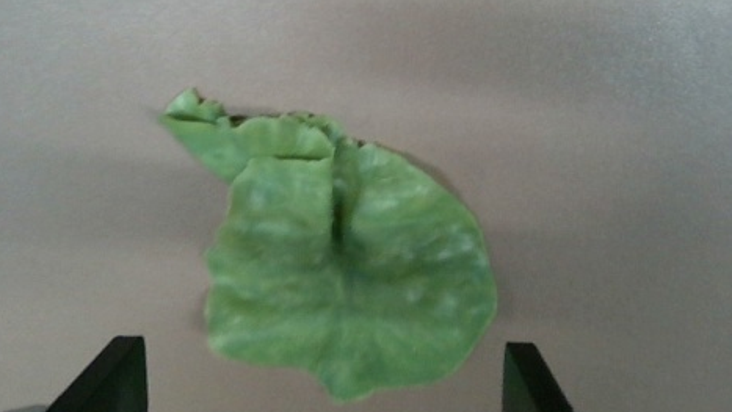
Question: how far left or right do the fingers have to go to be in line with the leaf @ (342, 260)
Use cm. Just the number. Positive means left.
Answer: -0.2

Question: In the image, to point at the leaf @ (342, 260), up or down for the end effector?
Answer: up

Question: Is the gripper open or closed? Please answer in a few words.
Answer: The gripper is open.

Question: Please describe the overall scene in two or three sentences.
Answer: A single green, leaf-like item with a folded upper edge and a slightly wrinkled surface lies on a plain greyish-brown surface. Two dark gripper fingers are visible at the lower left and lower right edges of the view. The image is somewhat blurry, and there is a brighter area towards the upper right.

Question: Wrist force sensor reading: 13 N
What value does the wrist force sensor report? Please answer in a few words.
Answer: 13 N

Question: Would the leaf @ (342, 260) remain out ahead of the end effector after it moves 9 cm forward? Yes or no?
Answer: no

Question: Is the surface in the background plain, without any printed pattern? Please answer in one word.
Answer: Yes

